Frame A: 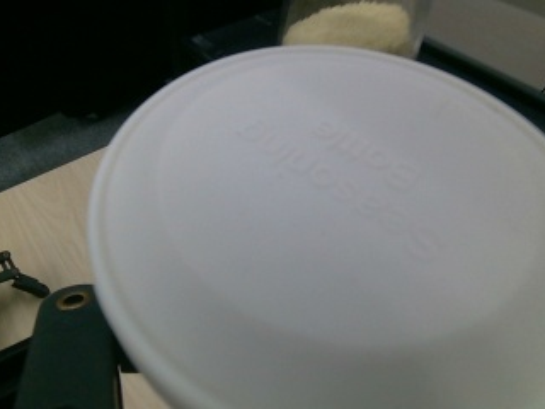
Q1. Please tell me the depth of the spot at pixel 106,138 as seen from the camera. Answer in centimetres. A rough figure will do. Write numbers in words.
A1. one hundred fifty-one centimetres

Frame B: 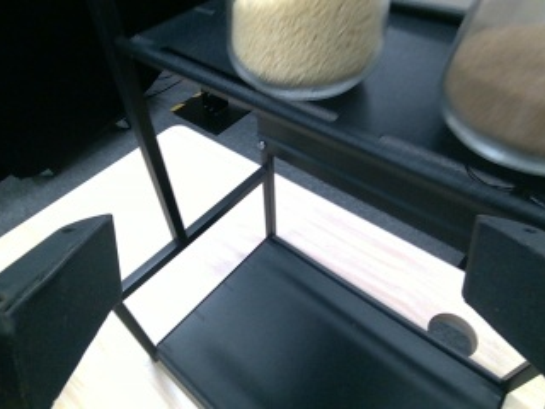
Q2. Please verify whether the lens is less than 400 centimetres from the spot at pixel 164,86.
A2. yes

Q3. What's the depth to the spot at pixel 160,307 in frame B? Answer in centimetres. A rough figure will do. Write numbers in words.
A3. forty-two centimetres

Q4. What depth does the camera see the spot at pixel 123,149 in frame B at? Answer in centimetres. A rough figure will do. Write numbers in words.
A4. one hundred fifty-eight centimetres

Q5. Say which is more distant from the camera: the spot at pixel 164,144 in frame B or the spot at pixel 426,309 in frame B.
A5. the spot at pixel 164,144 in frame B

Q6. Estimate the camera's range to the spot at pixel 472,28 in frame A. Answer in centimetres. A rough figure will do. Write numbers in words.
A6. one hundred thirty-two centimetres

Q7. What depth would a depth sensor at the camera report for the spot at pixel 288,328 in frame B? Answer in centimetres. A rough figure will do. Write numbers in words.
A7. thirty-nine centimetres

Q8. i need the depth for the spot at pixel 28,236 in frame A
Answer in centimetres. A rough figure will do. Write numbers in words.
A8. forty-nine centimetres

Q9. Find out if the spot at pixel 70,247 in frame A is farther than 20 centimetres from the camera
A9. yes

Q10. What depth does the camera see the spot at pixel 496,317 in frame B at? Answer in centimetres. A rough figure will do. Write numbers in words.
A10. nine centimetres

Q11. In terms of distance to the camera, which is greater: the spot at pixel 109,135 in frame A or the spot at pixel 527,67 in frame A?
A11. the spot at pixel 109,135 in frame A

